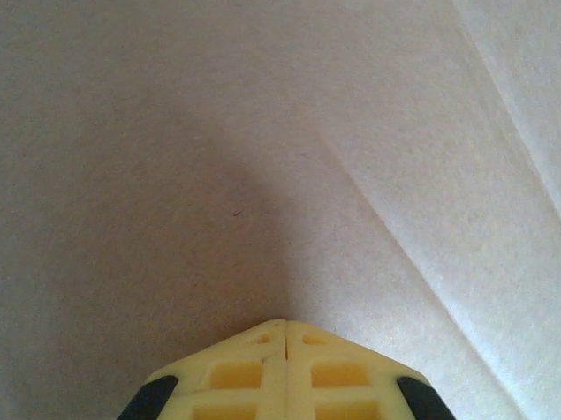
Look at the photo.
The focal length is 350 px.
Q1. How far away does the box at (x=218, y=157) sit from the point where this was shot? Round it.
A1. Maybe 8 cm.

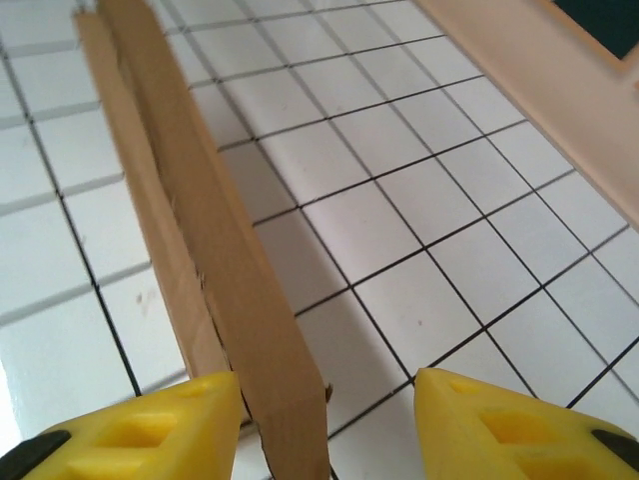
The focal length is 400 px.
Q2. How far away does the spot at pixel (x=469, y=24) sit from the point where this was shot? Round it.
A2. Maybe 64 cm.

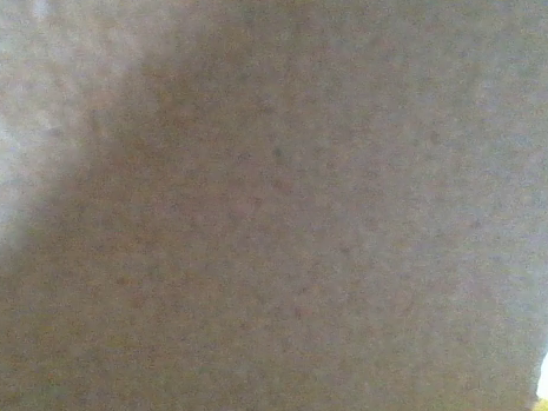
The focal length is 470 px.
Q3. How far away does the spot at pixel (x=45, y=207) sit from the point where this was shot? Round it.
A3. Maybe 4 cm.

